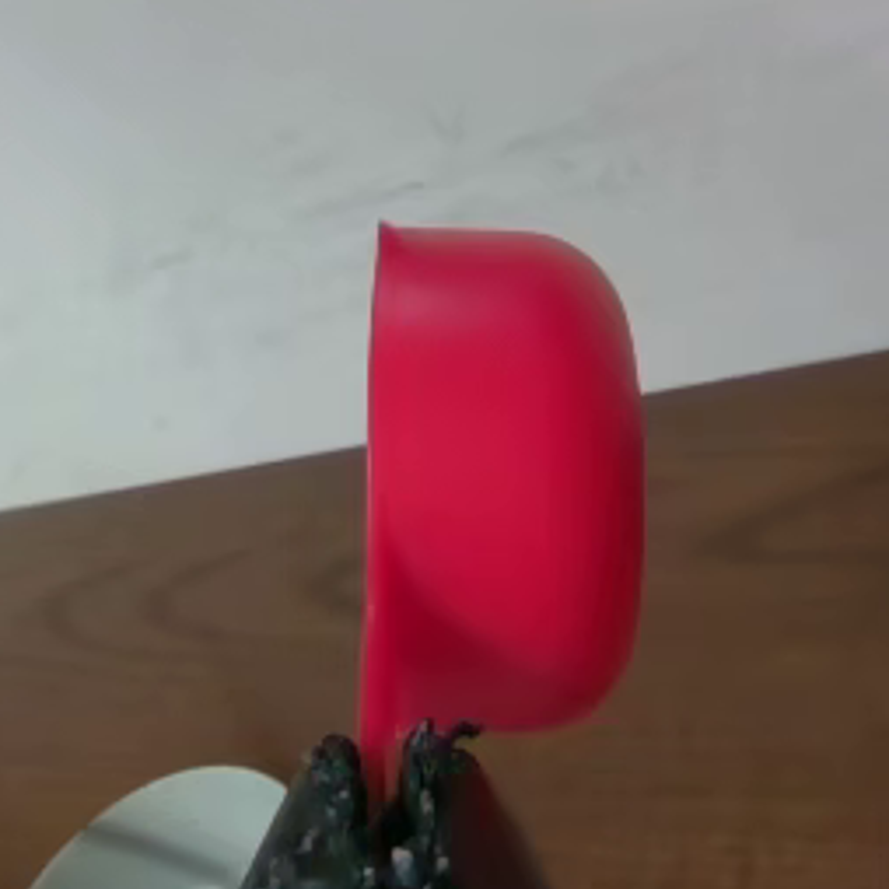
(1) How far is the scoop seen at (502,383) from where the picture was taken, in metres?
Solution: Around 0.102 metres.
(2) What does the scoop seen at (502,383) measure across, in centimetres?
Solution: I'd estimate 2.5 centimetres.
